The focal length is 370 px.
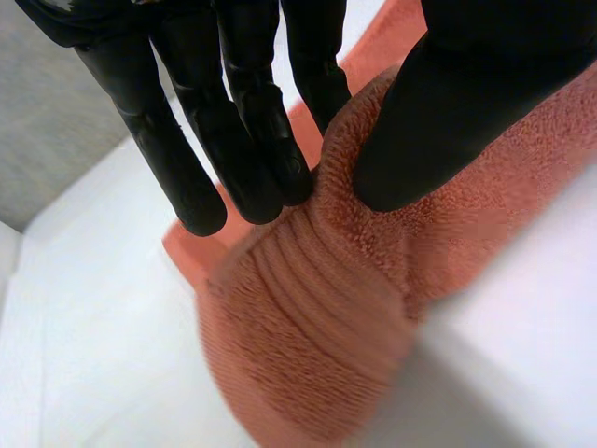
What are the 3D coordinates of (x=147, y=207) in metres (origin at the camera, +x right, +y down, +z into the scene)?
(-0.183, -0.024, 0.441)

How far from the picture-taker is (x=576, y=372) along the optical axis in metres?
0.152

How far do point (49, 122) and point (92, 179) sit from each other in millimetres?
115

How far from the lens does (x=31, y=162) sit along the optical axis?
624mm

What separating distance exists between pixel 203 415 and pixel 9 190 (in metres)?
0.624

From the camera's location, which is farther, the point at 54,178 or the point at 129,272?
the point at 54,178

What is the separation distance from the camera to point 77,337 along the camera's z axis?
0.341m

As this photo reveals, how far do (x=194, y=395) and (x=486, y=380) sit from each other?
17.2cm

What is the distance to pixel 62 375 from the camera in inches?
12.39

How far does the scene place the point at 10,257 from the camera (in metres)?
0.562

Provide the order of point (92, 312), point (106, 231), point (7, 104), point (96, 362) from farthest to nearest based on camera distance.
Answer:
1. point (7, 104)
2. point (106, 231)
3. point (92, 312)
4. point (96, 362)

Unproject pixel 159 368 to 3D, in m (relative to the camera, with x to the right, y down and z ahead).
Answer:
(-0.101, 0.102, 0.264)

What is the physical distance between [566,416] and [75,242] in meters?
0.536

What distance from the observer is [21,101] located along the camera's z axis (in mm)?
582

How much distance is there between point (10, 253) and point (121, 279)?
13.59 inches

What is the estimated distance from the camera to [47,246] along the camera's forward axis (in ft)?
1.753

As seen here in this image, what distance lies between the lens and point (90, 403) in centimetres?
27.7

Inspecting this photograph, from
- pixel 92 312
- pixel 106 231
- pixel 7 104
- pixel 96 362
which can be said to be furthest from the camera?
pixel 7 104

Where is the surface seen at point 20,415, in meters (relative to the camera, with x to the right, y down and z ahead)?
(-0.239, 0.162, 0.311)

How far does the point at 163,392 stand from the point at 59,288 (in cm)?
26.1

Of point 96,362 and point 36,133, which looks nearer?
point 96,362

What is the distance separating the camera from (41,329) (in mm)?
385

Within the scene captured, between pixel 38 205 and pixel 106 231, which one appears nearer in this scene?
pixel 106 231
